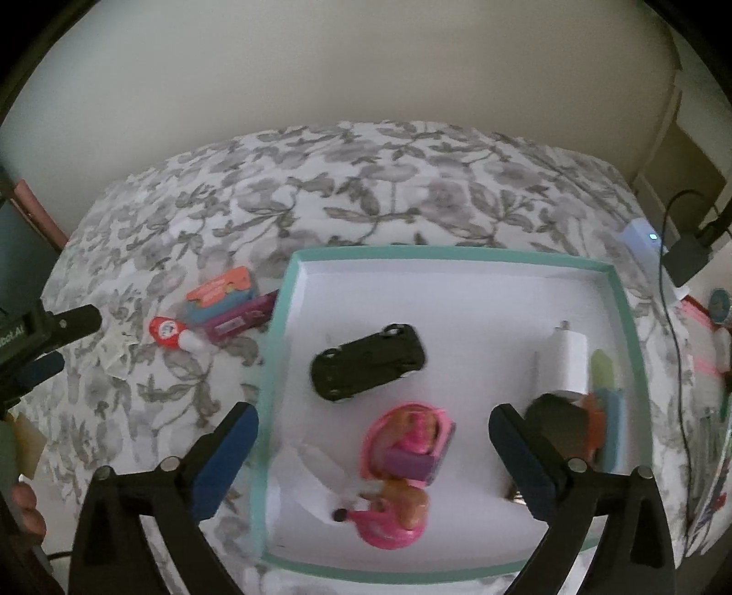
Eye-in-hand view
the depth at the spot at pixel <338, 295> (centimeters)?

23.1 centimeters or so.

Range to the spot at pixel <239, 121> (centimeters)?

The spot at pixel <239, 121> sits about 40.4 centimeters away.

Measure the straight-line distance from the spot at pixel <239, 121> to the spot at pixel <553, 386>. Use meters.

That's roughly 0.629 meters.

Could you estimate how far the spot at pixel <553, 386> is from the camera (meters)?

Close to 0.150 meters.

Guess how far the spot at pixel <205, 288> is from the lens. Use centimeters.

Close to 22.8 centimeters.

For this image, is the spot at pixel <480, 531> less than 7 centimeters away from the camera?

nope

